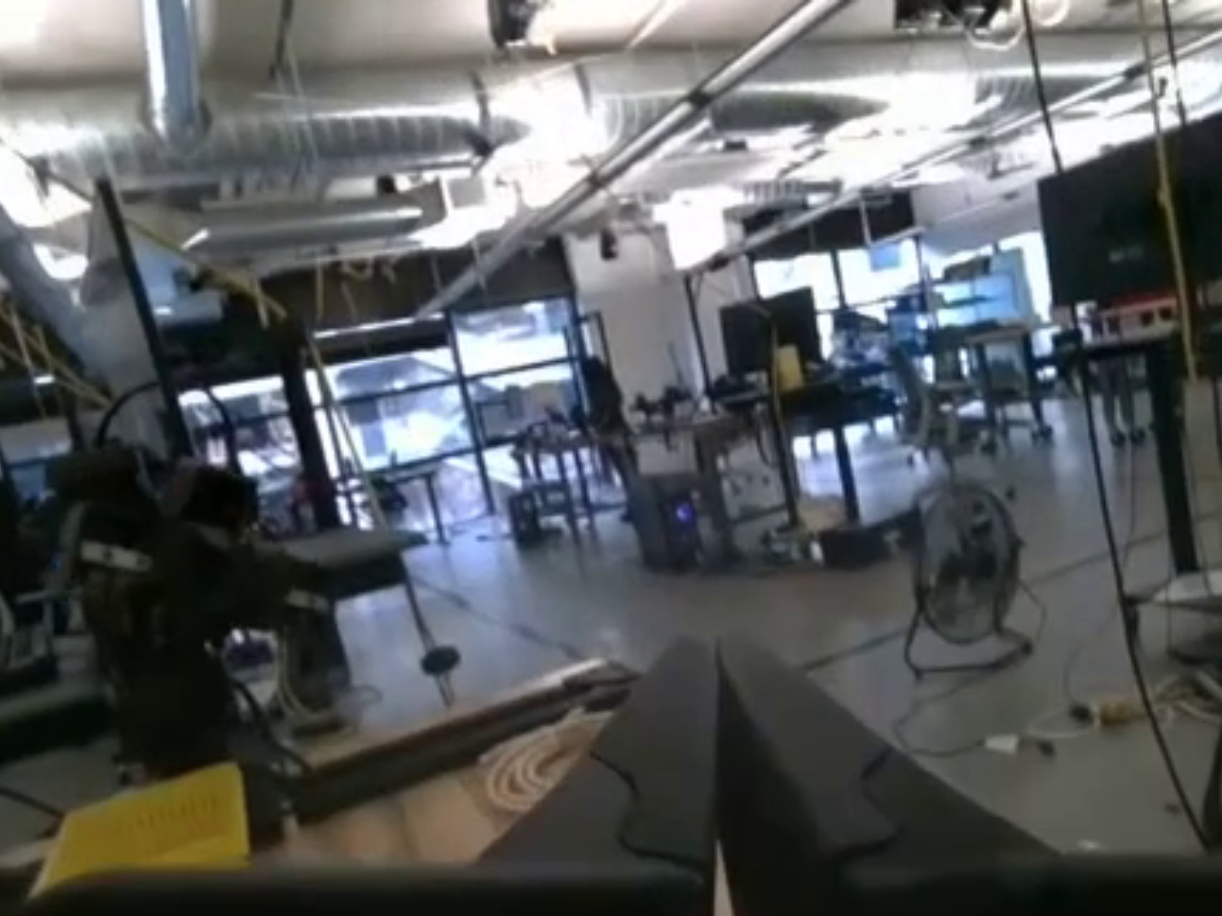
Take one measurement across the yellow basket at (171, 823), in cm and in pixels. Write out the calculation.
Real size: about 12.2 cm
Edge pixels: (57, 837), (245, 813)
Size in the image = sqrt((245 - 57)^2 + (837 - 813)^2) = 190 px
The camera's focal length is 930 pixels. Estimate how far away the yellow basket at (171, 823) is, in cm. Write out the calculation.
Distance from the camera = focal length * real size / size in the image = 930 * 12.2 / 190 = 59.7 cm
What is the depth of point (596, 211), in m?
5.402
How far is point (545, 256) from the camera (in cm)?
540.1
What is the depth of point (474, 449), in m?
5.292
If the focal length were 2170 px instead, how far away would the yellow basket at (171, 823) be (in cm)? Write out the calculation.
Distance from the camera = focal length * real size / size in the image = 2170 * 12.2 / 190 = 139.3 cm
